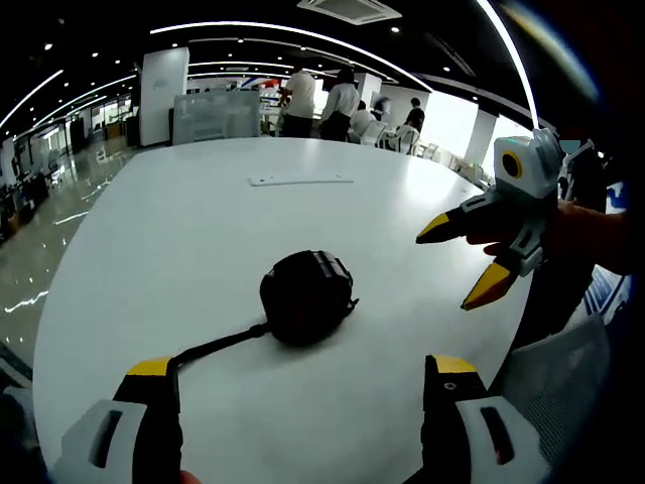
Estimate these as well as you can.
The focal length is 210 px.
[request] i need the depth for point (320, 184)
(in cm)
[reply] 53.0 cm
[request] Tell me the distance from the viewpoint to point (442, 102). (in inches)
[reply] 147.4 in
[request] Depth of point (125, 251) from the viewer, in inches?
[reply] 9.7 in
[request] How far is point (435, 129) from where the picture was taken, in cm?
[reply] 417.0 cm
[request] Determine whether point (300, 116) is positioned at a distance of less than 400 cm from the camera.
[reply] yes
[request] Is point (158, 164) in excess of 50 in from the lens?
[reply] no
